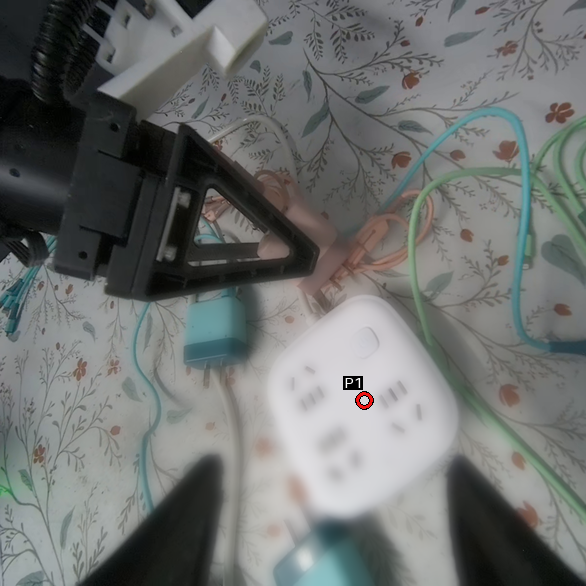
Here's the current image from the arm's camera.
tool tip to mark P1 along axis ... 0.075 metres
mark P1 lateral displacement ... 0.018 metres right
